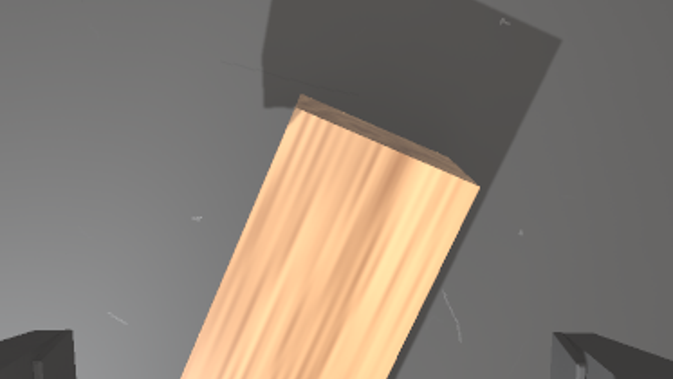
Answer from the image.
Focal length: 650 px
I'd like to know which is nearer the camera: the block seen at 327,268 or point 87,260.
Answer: block seen at 327,268
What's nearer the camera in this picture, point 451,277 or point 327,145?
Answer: point 327,145
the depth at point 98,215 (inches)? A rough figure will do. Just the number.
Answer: 8
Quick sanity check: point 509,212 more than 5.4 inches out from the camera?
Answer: Yes
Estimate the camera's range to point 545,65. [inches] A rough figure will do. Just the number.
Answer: 8
